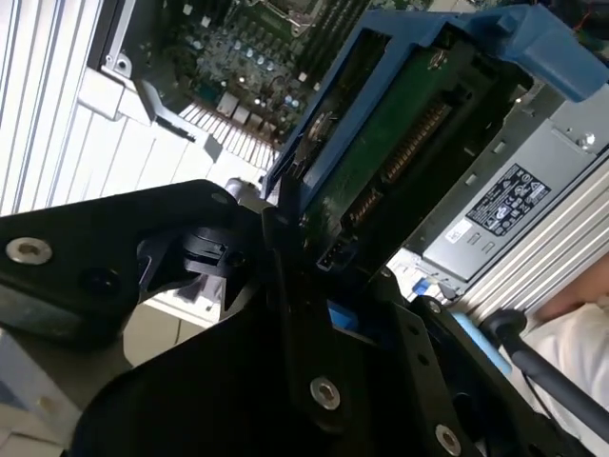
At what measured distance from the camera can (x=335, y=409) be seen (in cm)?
6.6

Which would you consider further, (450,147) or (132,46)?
(132,46)

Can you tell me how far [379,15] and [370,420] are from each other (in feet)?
0.478

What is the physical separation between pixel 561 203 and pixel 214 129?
35.6 centimetres

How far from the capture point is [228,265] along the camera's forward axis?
0.110m

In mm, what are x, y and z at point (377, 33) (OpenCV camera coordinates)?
(29, -76, 147)

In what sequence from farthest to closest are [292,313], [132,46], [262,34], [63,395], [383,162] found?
[262,34]
[132,46]
[383,162]
[292,313]
[63,395]

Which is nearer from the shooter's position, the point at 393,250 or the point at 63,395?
the point at 63,395

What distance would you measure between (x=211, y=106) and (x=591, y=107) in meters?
0.373

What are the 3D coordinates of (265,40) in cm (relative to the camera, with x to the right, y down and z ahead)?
(-4.1, -20.9, 42.1)

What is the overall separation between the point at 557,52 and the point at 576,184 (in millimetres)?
331

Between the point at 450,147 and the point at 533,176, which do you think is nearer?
the point at 450,147

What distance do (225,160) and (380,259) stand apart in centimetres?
25.2

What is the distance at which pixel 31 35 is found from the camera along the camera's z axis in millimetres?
443

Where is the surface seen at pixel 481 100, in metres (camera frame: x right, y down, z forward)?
(0.045, -0.032, 0.094)

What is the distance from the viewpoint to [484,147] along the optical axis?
98mm

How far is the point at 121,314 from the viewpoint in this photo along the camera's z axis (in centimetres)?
6.6

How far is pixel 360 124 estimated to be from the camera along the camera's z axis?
12.4cm

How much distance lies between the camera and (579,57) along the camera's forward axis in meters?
0.080

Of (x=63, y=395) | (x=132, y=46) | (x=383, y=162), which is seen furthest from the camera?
(x=132, y=46)

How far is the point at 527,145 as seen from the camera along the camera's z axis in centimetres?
32.9

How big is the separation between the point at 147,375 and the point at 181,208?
46mm

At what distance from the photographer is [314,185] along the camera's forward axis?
0.136m
